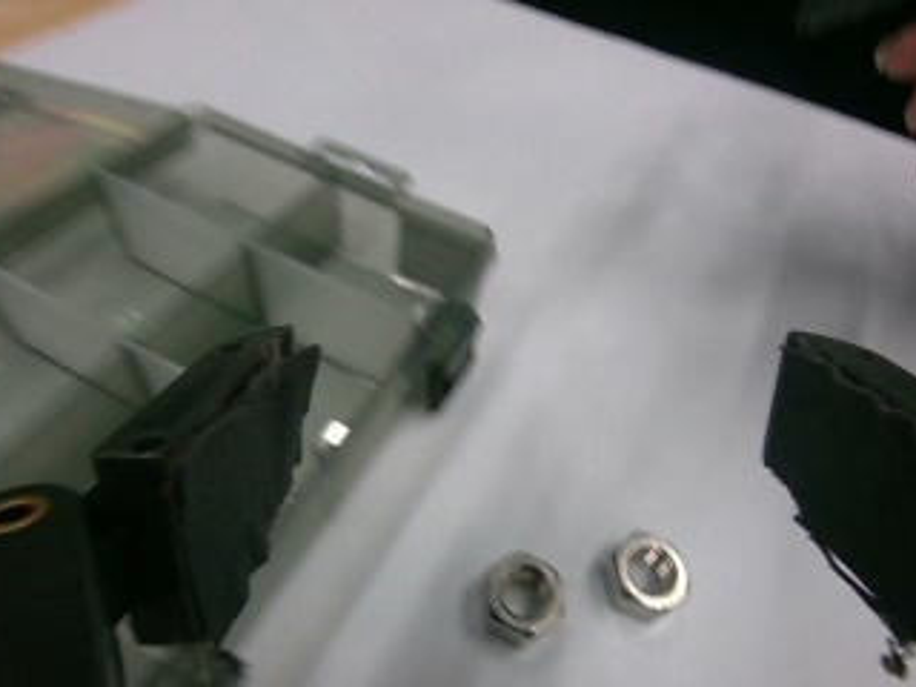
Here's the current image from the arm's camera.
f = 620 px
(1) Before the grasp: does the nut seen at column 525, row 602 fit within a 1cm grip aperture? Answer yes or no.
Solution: No.
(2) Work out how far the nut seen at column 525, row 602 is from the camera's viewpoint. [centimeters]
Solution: 17.3cm.
